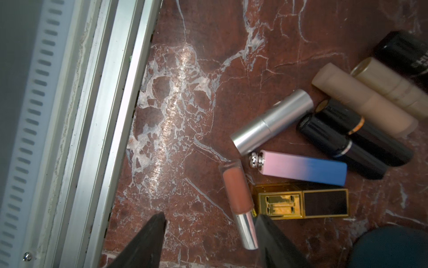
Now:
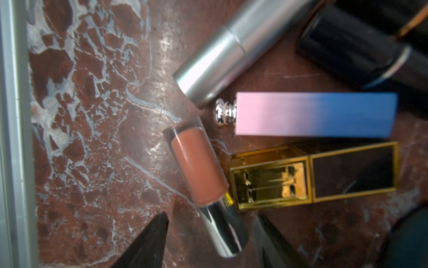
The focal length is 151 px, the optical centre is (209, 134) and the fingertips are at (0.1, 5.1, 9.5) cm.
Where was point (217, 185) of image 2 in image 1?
[248, 202]
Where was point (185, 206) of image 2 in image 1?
[221, 216]
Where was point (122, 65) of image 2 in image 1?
[194, 122]
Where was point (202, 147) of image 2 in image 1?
[241, 178]
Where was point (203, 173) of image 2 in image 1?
[240, 194]
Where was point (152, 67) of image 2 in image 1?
[212, 126]
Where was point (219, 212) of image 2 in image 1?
[248, 220]
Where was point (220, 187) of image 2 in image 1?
[250, 204]
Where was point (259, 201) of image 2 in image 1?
[273, 214]
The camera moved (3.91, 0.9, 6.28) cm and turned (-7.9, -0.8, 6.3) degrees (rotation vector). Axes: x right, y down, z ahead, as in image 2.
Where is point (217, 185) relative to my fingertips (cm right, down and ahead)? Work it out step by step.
In image 1: (248, 202)
Lens distortion: small
Corrected for the turn = (248, 202) rotated by (7.9, 0.8, -6.3) degrees = (254, 174)
Shift in x = 254 - 217 = 37 px
Pixels from centre = 254 - 209 = 45 px
Depth = (focal length * move right - pixels from centre * move ahead) / shift = (151 * 3.91 - 45 * 6.28) / 37 = (590.41 - 282.6) / 37 = 307.81 / 37 = 8.3 cm
Right of the camera ~ 0.4 cm
Down from the camera ~ 2.6 cm
Offset = (right, down, depth) - fingertips = (0.4, 2.6, 8.3) - (0.1, 5.1, 9.5) = (0.3, -2.5, -1.2) cm
Is that point where the fingertips would close? no
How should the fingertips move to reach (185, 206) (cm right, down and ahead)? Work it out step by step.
In image 1: (221, 216)
Lens distortion: small
Corrected for the turn = (221, 216) rotated by (7.9, 0.8, -6.3) degrees = (230, 189)
Shift in x = 230 - 185 = 45 px
Pixels from centre = 230 - 209 = 21 px
Depth = (focal length * move right - pixels from centre * move ahead) / shift = (151 * 3.91 - 21 * 6.28) / 45 = (590.41 - 131.88) / 45 = 458.53 / 45 = 10.2 cm
Right of the camera ~ -1.6 cm
Down from the camera ~ 4.6 cm
Offset = (right, down, depth) - fingertips = (-1.6, 4.6, 10.2) - (0.1, 5.1, 9.5) = (-1.7, -0.5, 0.7) cm
Is that point where the fingertips would close? maybe
